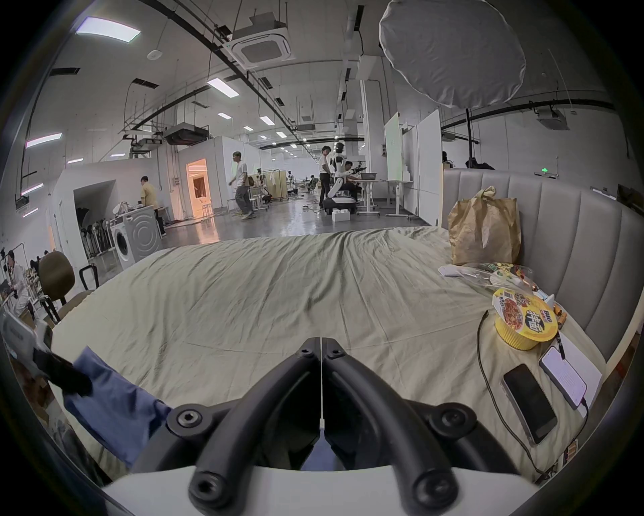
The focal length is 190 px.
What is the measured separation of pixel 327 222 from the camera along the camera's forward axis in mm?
3513

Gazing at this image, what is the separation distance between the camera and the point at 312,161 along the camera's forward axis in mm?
6432

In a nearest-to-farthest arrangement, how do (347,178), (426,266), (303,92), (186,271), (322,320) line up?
(322,320), (426,266), (186,271), (347,178), (303,92)

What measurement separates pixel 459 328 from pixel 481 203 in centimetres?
43.5

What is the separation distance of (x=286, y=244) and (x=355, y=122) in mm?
7033

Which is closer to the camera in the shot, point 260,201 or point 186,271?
point 186,271

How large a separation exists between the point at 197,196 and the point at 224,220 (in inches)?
112.83

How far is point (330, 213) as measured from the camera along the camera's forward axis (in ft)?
13.113

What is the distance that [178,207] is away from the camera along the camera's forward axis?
226.47 inches

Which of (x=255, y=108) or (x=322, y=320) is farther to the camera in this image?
(x=255, y=108)

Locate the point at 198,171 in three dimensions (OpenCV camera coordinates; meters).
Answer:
(-4.765, -3.338, 5.844)

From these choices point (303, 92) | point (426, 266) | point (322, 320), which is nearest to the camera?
point (322, 320)

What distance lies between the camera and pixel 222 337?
1.154 ft

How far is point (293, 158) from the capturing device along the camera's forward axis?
21.240 ft

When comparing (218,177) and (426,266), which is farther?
(218,177)

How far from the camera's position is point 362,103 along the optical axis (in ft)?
14.893

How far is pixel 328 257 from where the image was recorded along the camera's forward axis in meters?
0.712

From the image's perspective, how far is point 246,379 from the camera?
0.262 metres

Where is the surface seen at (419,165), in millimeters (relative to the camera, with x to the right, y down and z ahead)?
(1698, -1610, 2792)

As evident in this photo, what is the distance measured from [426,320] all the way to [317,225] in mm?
3174

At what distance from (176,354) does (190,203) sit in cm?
771.5

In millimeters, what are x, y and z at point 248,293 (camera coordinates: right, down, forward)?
(-209, 100, 508)

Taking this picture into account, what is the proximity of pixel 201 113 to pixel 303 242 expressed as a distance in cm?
753.3
